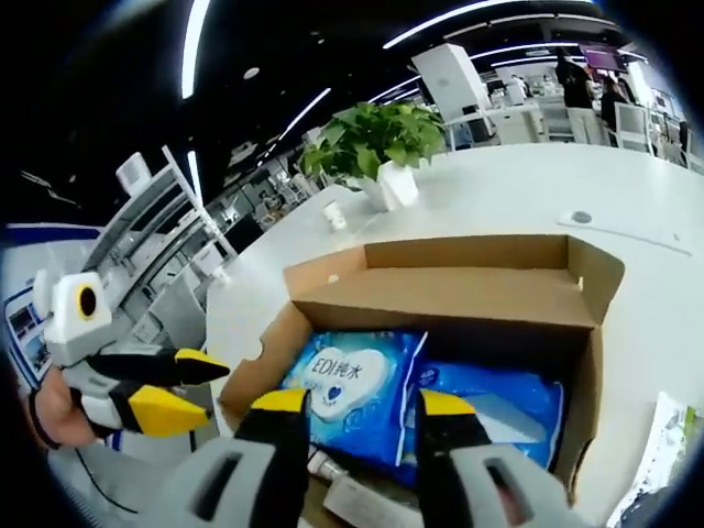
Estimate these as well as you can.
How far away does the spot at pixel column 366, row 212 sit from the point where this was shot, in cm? approximately 69.0 cm
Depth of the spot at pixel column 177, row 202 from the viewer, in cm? approximately 232.2 cm
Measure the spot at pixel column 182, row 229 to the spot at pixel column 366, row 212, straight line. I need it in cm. approximately 182.2 cm
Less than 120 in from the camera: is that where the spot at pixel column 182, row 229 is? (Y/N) Y
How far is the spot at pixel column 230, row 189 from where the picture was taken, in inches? approximately 197.3 in
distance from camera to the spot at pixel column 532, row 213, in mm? approximately 308 mm
